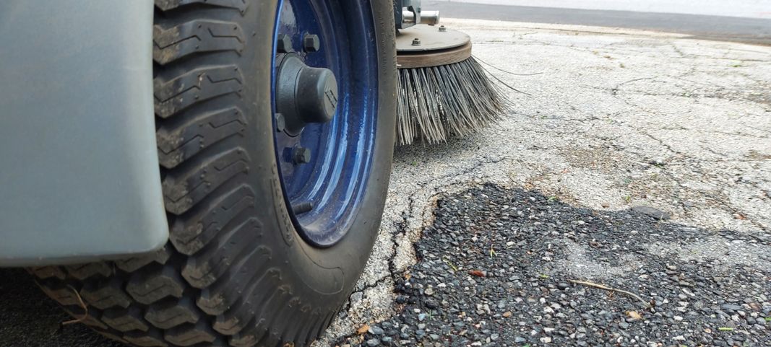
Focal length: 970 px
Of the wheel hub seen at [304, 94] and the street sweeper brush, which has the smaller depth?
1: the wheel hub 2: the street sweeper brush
1

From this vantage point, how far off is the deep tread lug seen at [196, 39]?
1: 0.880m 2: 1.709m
1

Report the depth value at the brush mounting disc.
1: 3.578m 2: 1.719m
2

